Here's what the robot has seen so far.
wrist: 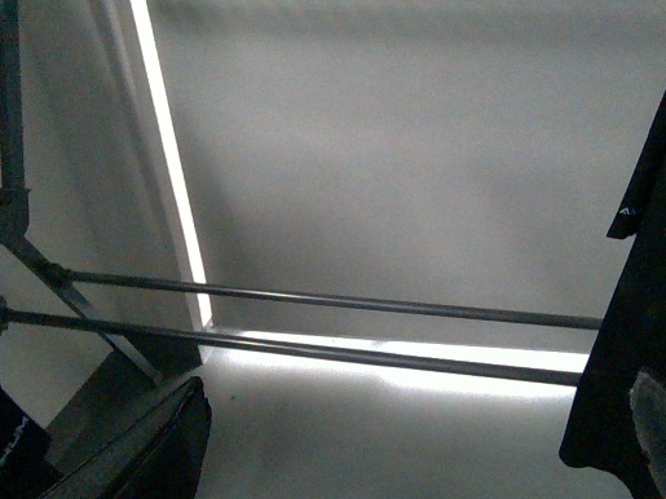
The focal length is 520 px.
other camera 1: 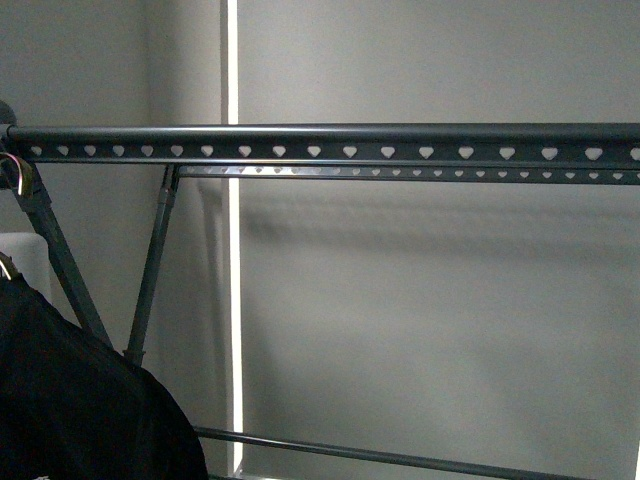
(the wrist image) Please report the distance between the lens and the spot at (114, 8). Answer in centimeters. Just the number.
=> 135.5
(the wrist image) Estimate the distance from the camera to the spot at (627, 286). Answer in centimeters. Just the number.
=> 68.3
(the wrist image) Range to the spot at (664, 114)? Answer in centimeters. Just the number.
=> 59.2
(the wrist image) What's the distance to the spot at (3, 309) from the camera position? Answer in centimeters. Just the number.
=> 119.6
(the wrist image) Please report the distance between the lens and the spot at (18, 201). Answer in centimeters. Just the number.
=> 122.2
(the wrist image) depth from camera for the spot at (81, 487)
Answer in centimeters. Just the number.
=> 7.3
